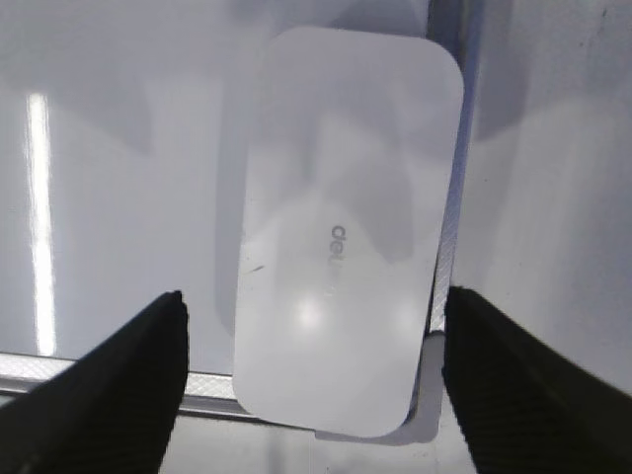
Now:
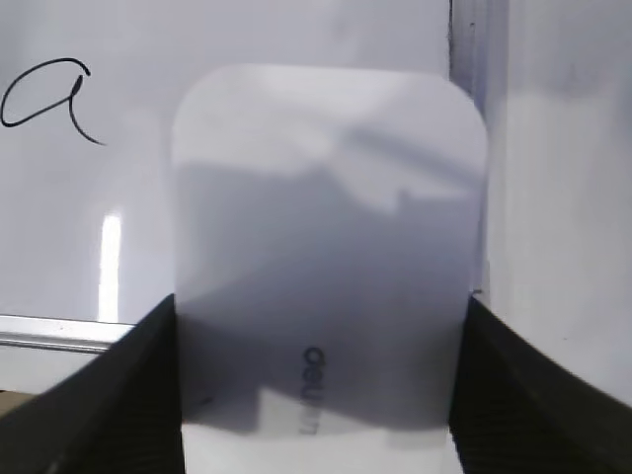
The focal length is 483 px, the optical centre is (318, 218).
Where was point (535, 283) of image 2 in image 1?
[516, 307]
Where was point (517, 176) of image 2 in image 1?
[511, 165]
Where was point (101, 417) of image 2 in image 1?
on the gripper
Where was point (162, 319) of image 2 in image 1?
on the gripper
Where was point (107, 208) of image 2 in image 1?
out of view
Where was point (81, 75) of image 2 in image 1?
out of view
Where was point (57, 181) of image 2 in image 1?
out of view
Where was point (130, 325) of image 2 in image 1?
out of view
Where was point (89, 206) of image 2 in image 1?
out of view
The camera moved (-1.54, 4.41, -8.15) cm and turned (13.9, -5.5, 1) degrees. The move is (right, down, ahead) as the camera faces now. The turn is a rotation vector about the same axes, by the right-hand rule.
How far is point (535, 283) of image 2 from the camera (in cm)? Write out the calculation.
In image 1: (516, 307)
Lens distortion: small
Without the rotation = (516, 307) rotated by (-13.9, 5.5, -1) degrees = (595, 440)
Shift in y = 440 - 283 = 157 px
Pixels from centre = 440 - 218 = 222 px
Depth = (focal length * move down - pixels from centre * move ahead) / shift = (483 * 4.41 - 222 * (-8.15)) / 157 = (2130.03 - (-1809.3)) / 157 = 3939.33 / 157 = 25.1 cm
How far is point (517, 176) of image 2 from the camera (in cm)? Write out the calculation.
In image 1: (511, 165)
Lens distortion: small
Without the rotation = (511, 165) rotated by (-13.9, 5.5, -1) degrees = (568, 279)
Shift in y = 279 - 176 = 103 px
Pixels from centre = 279 - 218 = 61 px
Depth = (focal length * move down - pixels from centre * move ahead) / shift = (483 * 4.41 - 61 * (-8.15)) / 103 = (2130.03 - (-497.15)) / 103 = 2627.18 / 103 = 25.5 cm
